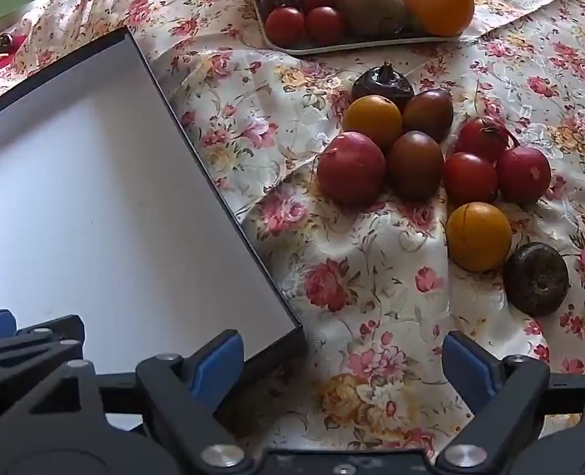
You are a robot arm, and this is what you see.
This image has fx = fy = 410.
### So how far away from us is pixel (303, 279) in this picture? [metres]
0.218 metres

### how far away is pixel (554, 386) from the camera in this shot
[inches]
2.9 inches

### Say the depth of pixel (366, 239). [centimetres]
21.7 centimetres

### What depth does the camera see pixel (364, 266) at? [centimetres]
21.5 centimetres

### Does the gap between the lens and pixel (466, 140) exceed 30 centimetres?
No

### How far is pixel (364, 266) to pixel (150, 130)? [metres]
0.196 metres

